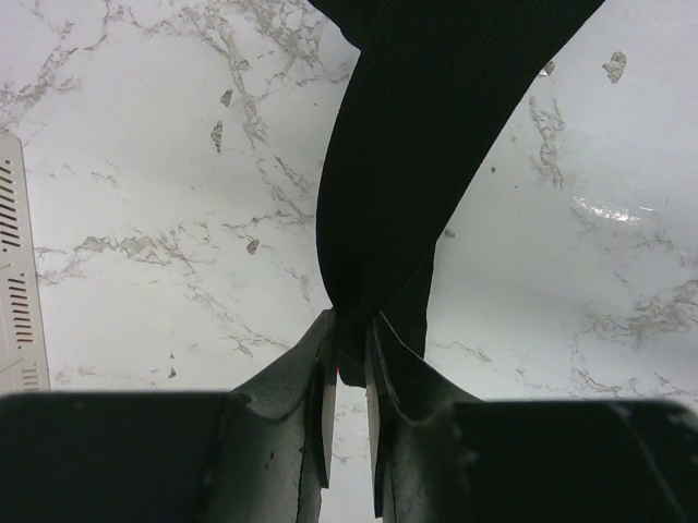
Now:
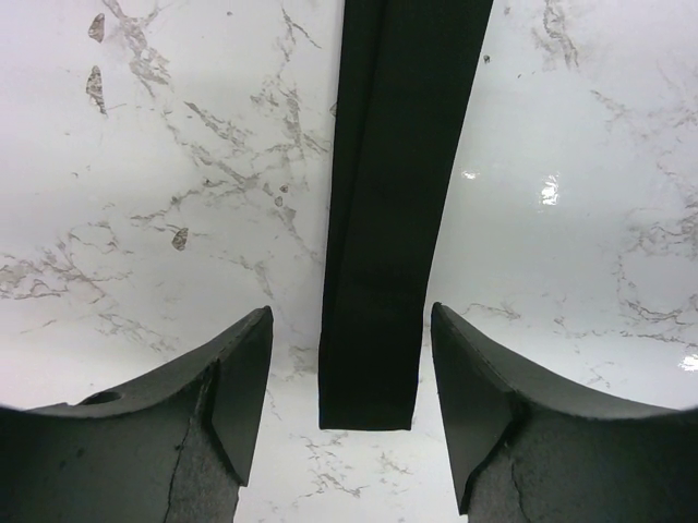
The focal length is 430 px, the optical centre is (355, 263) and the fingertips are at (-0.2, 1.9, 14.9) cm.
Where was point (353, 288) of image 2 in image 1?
[367, 310]
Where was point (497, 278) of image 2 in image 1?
[477, 328]
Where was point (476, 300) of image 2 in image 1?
[457, 339]
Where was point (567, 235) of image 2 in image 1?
[537, 309]
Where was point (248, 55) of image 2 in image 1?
[322, 133]
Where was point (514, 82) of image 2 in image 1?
[511, 189]
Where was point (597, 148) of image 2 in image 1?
[569, 250]
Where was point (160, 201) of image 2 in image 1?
[244, 217]
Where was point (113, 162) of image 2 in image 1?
[218, 185]
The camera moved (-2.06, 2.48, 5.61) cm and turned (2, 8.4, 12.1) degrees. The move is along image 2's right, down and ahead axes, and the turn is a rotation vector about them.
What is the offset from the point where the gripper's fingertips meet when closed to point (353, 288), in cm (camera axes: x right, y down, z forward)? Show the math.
Match in image 1: (367, 310)
Lens distortion: small
Corrected for the turn = (367, 310) rotated by (-2, -8.4, -12.1) degrees = (315, 329)
Shift in y = 329 - 288 = 41 px
Pixels from centre = 329 - 263 = 66 px
Depth = (focal length × move down - pixels from centre × move ahead) / shift = (430 × 2.48 - 66 × 5.61) / 41 = (1066.4 - 370.26) / 41 = 696.14 / 41 = 17.0 cm
Right of the camera = (x - centre x) × depth / focal length = (353 - 355) × 17.0 / 430 = -0.1 cm
Down from the camera = (y - centre y) × depth / focal length = (288 - 263) × 17.0 / 430 = 1.0 cm
From the fingertips = (right, down, depth) - fingertips = (-0.1, 1.0, 17.0) - (-0.2, 1.9, 14.9) = (0.1, -0.9, 2.1) cm
Would the fingertips close on that exact spot? no
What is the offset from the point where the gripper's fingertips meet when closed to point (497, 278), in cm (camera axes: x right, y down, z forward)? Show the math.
Match in image 1: (477, 328)
Lens distortion: small
Corrected for the turn = (477, 328) rotated by (-2, -8.4, -12.1) degrees = (424, 321)
Shift in x = 424 - 497 = -73 px
Pixels from centre = 424 - 355 = 69 px
Depth = (focal length × move right - pixels from centre × move ahead) / shift = (430 × (-2.06) - 69 × 5.61) / (-73) = (-885.8 - 387.09) / (-73) = -1272.89 / (-73) = 17.4 cm
Right of the camera = (x - centre x) × depth / focal length = (497 - 355) × 17.4 / 430 = 5.7 cm
Down from the camera = (y - centre y) × depth / focal length = (278 - 263) × 17.4 / 430 = 0.6 cm
From the fingertips = (right, down, depth) - fingertips = (5.7, 0.6, 17.4) - (-0.2, 1.9, 14.9) = (5.9, -1.3, 2.5) cm
Would the fingertips close on that exact spot? no
